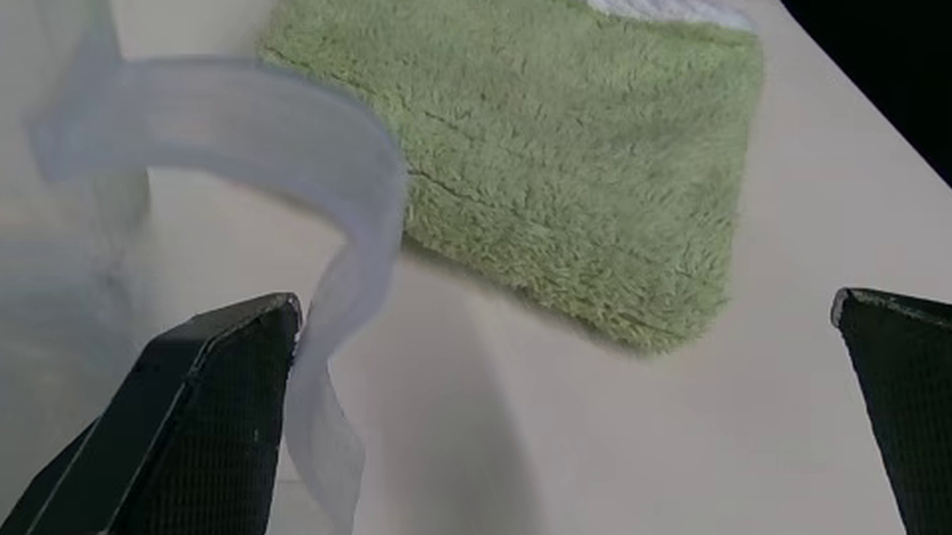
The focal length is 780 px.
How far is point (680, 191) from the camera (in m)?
0.207
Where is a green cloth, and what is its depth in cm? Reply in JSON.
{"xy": [573, 136], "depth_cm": 19.9}
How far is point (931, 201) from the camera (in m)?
0.254
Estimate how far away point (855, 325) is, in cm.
9.7
